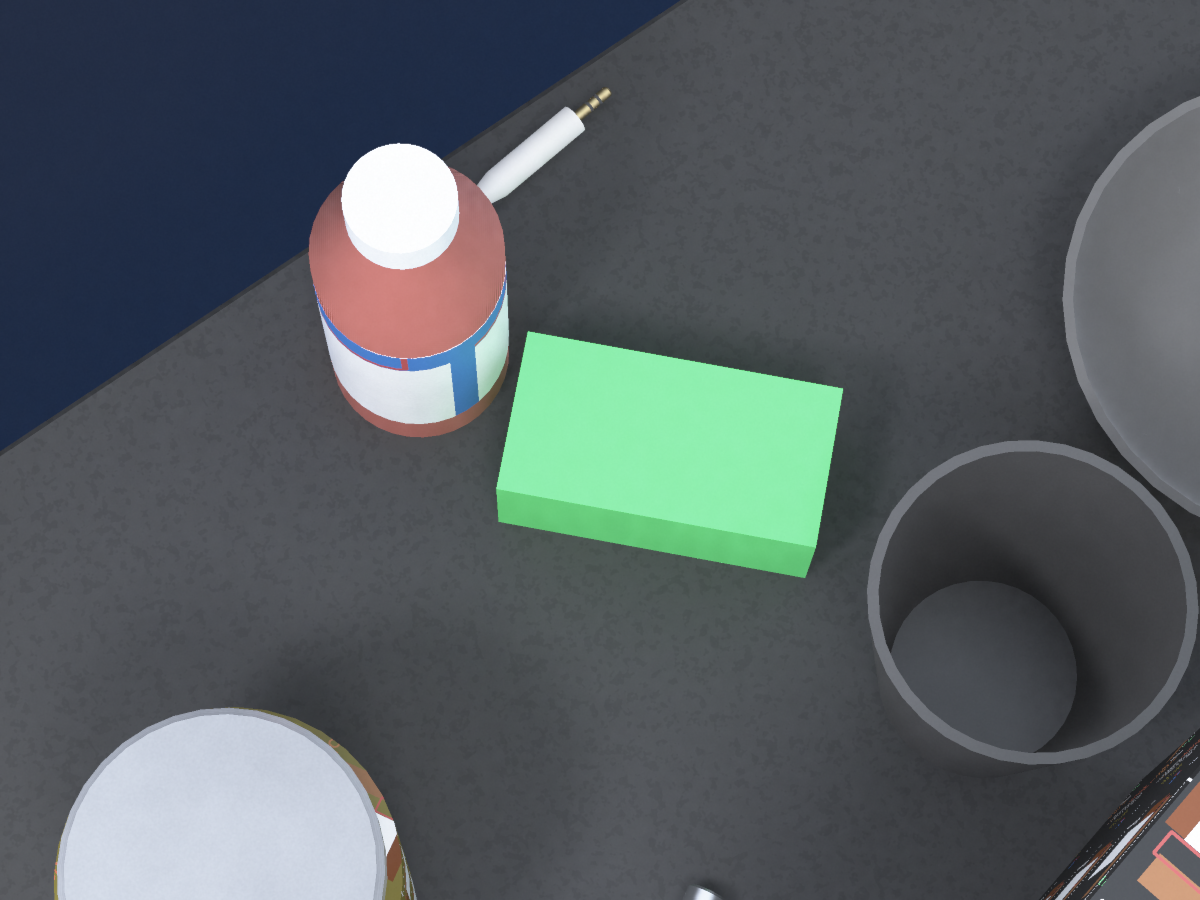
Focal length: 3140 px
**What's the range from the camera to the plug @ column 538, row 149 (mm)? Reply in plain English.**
Roughly 950 mm.

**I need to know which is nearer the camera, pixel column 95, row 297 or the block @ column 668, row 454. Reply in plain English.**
The block @ column 668, row 454, I think.

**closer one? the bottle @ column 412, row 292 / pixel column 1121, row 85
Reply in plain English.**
Pretty sure it's the bottle @ column 412, row 292.

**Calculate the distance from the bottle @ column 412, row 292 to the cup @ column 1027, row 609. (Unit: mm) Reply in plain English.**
They're about 215 mm apart.

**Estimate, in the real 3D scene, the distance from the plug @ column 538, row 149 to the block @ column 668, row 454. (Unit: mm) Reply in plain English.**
Around 114 mm, point to point.

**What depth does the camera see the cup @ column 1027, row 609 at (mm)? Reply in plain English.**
I'd estimate 920 mm.

